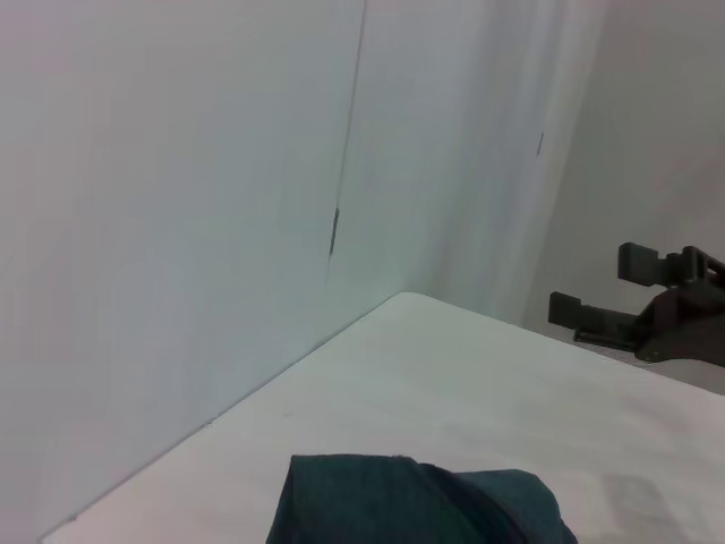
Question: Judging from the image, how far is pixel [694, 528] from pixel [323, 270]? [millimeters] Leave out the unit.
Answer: 365

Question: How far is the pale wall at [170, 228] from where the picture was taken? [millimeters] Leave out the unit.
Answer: 424

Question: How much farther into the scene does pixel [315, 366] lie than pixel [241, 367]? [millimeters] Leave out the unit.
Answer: 92

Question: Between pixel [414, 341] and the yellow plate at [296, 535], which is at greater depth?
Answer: Not in this picture.

